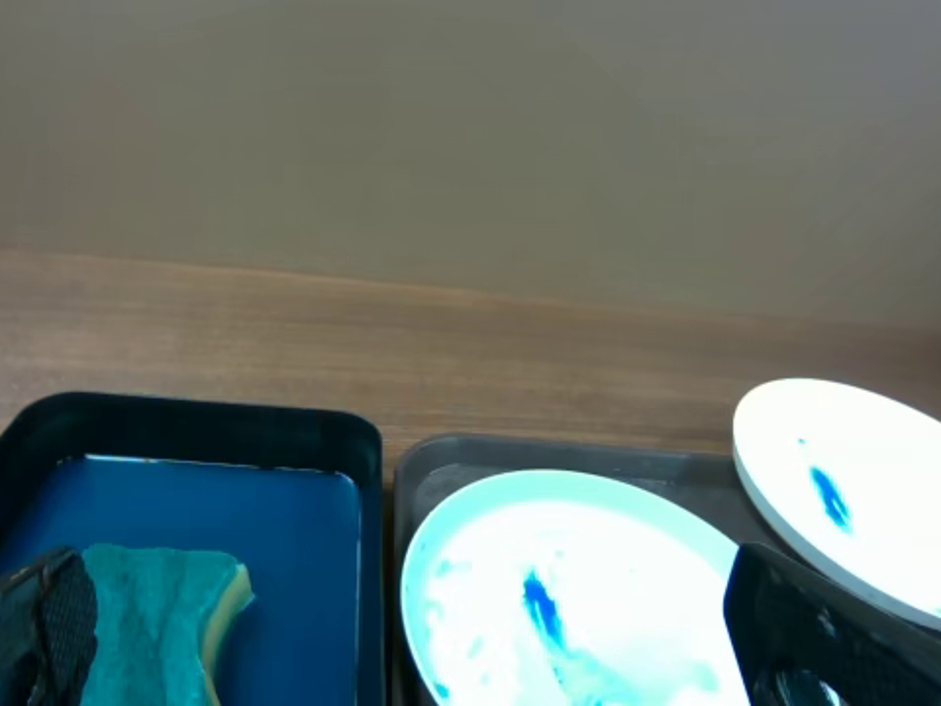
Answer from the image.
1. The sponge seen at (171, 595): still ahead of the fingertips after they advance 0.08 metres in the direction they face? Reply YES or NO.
YES.
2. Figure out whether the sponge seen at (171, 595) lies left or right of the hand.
Left.
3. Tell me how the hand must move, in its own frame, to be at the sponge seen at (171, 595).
Left: 0.093 metres, then down: 0.121 metres, then forward: 0.110 metres.
